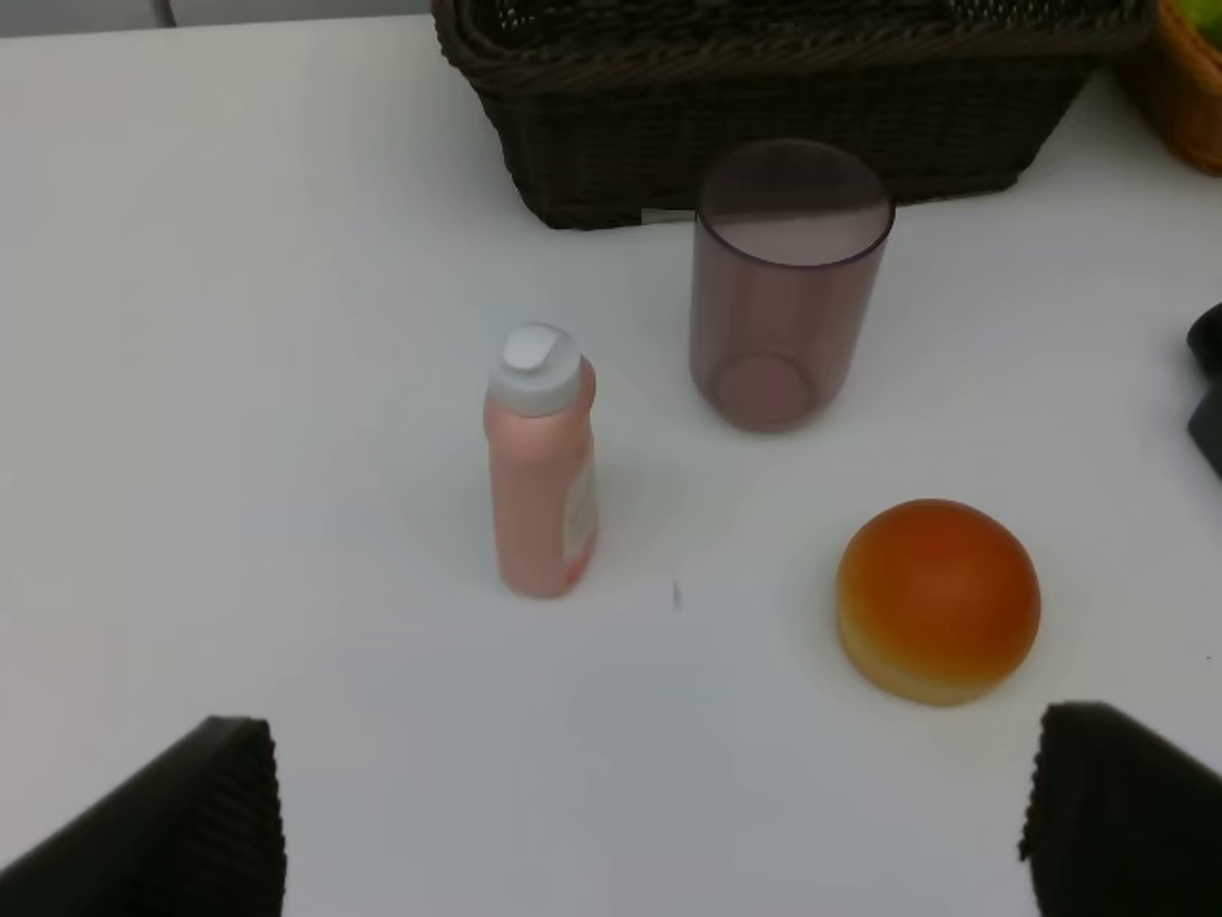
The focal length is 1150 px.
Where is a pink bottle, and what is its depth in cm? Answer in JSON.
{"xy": [541, 386], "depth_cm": 33.1}
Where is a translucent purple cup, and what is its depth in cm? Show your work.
Pixel: (795, 218)
Edge pixels: (731, 422), (815, 144)
Size in pixels = sqrt((815 - 731)^2 + (422 - 144)^2) = 290 px
Actual size ≈ 11.1 cm
Depth = focal length * actual size / size in pixels = 1150 * 11.1 / 290 = 44.0 cm
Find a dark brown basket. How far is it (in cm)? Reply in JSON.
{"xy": [613, 100], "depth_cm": 46.3}
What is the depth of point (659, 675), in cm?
40.1
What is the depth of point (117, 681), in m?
0.394
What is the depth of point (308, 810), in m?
0.370
